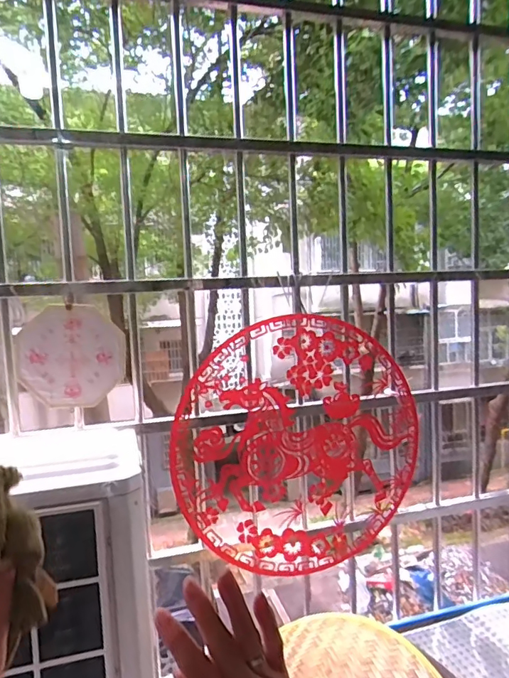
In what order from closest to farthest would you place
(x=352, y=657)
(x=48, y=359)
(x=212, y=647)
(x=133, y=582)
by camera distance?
(x=212, y=647), (x=133, y=582), (x=352, y=657), (x=48, y=359)

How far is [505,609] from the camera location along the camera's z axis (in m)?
1.14

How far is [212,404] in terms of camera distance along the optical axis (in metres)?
0.33

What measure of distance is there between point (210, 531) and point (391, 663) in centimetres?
60.1

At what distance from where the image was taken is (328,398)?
1.164 ft

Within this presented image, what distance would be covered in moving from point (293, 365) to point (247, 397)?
0.136 feet

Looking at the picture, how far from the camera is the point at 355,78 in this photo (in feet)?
7.99

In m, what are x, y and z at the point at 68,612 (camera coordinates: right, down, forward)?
(-0.256, 0.377, 0.649)

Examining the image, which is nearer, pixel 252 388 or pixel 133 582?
pixel 252 388

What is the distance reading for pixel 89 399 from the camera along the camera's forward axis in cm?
86.5

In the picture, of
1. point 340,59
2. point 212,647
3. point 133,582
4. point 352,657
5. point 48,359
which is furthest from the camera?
point 340,59

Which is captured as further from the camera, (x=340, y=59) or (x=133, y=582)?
(x=340, y=59)

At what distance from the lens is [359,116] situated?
2.40m

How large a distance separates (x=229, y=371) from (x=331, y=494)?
0.414 ft

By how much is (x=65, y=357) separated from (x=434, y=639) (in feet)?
3.33

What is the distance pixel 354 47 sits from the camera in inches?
88.62

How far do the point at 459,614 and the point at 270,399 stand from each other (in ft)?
3.65

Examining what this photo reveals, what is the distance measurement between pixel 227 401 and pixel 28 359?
2.122 ft

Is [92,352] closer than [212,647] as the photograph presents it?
No

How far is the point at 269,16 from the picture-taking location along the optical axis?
951 mm

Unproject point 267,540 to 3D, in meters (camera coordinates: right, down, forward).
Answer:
(0.010, 0.149, 0.348)

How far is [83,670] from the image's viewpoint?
28.45 inches

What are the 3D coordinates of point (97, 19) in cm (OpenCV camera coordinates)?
(-30.7, -62.2, 91.6)
